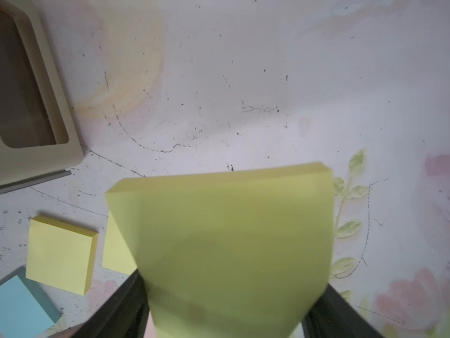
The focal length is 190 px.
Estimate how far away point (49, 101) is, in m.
0.185
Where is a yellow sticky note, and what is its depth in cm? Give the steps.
Location: (62, 247)
Opposite edges: (28, 245), (93, 264)
Span in pixels = √((93 − 28)² + (264 − 245)²) = 68 px
Physical span ≈ 8.0 cm
Distance = focal length × physical span ÷ span in pixels = 190 × 8.0 ÷ 68 = 22.4 cm
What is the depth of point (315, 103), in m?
0.194
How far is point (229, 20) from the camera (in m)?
0.186
